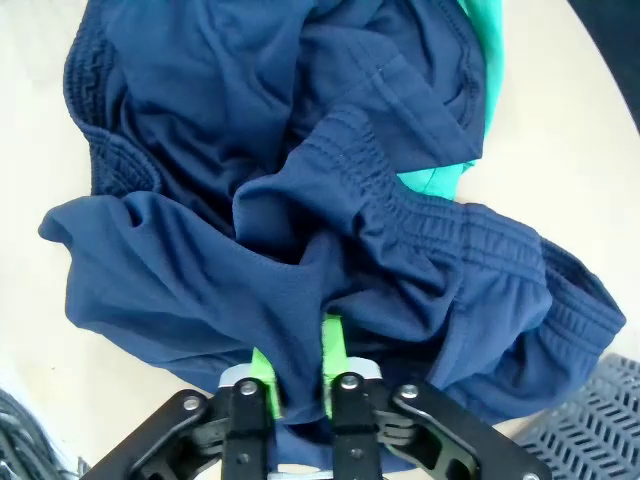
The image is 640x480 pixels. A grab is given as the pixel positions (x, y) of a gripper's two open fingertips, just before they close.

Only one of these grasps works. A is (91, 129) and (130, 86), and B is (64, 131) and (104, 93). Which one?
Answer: B

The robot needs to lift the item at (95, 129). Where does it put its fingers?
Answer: [[69, 129], [100, 93]]

